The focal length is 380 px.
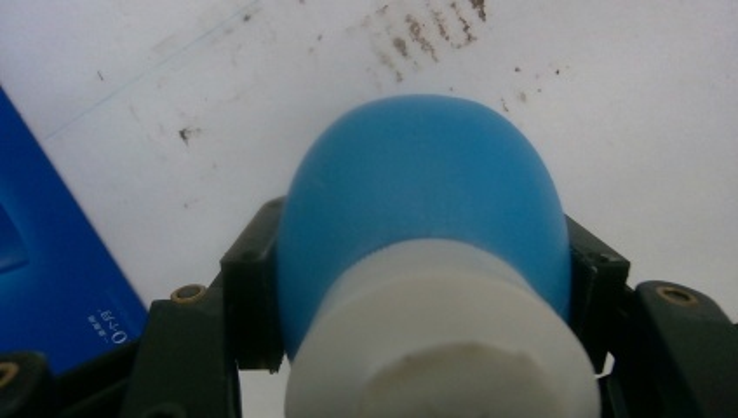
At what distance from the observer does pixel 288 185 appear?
0.227 m

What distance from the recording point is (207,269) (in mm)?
242

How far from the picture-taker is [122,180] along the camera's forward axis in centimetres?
23.1

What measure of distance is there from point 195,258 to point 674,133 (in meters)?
0.291

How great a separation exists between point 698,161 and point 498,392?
0.778 ft

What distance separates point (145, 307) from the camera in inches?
9.76

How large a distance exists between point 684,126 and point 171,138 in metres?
0.292

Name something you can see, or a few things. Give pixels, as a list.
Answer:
- white cap [422, 253]

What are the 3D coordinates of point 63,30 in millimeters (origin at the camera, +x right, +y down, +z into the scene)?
(-174, -102, 214)

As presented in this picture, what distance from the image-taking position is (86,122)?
225 millimetres

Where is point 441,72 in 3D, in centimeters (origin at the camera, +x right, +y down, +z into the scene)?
(4.0, -7.5, 20.8)

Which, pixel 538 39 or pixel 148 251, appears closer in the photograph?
pixel 538 39

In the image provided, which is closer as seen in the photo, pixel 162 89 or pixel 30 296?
pixel 30 296

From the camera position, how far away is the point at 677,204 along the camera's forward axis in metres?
0.216

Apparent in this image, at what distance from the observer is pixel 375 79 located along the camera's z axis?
0.211 m

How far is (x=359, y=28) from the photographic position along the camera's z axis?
205 mm

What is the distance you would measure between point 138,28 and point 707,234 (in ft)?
1.141

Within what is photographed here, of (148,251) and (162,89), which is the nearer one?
(162,89)
